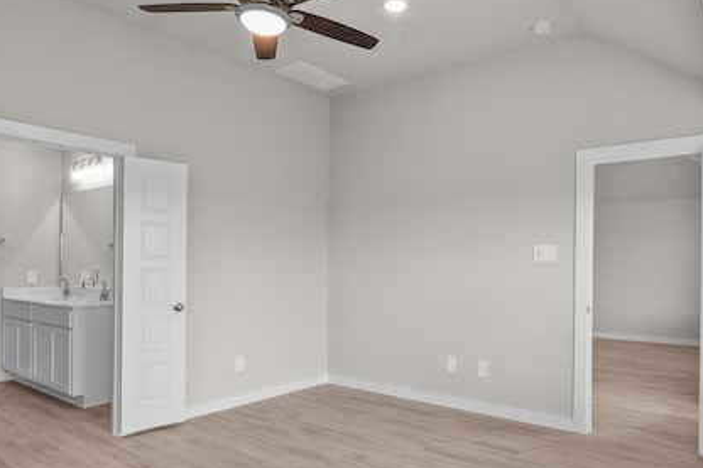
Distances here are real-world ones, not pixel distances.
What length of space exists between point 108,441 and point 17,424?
3.19 ft

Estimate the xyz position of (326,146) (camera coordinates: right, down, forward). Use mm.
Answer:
(-247, -955, 5631)

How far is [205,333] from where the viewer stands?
446cm

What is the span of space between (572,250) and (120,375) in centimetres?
354

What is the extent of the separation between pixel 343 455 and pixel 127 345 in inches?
70.7

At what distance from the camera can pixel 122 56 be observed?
405 centimetres

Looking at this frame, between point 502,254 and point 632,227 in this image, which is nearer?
point 502,254

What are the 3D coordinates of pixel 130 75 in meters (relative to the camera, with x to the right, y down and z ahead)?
(-1.66, -1.21, 4.09)

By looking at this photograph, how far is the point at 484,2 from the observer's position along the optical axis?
3.47 metres

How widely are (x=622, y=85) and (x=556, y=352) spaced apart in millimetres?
2112

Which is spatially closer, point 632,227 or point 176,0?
point 176,0

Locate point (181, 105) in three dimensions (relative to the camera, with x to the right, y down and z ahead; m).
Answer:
(-1.39, -1.06, 4.39)

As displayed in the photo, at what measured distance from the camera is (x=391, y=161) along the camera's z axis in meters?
5.09

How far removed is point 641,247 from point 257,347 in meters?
7.09

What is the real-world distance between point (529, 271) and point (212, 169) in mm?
2863

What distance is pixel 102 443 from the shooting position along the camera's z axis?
12.2 feet

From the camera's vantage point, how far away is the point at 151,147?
13.7ft

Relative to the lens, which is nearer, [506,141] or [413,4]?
[413,4]

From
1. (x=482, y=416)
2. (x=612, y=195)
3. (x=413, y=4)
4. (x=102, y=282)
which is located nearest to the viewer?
(x=413, y=4)

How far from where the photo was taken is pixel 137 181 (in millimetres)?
3924

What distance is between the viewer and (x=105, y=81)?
396 cm

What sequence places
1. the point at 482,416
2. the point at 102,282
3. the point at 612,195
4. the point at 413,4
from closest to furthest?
the point at 413,4 → the point at 482,416 → the point at 102,282 → the point at 612,195

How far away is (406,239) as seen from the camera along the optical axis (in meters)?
4.93
